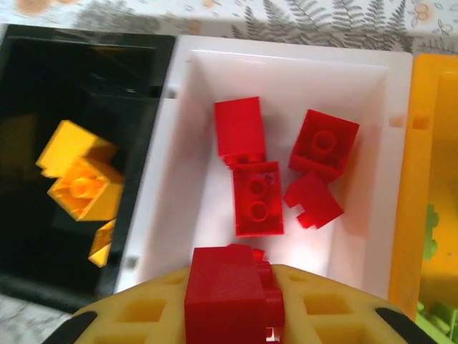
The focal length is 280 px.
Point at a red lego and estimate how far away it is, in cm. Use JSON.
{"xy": [227, 283], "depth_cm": 7.0}
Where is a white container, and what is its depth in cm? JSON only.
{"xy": [175, 208], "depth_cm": 16.5}
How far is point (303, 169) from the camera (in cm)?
18.2
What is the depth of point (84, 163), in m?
0.189
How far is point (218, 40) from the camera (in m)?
0.149
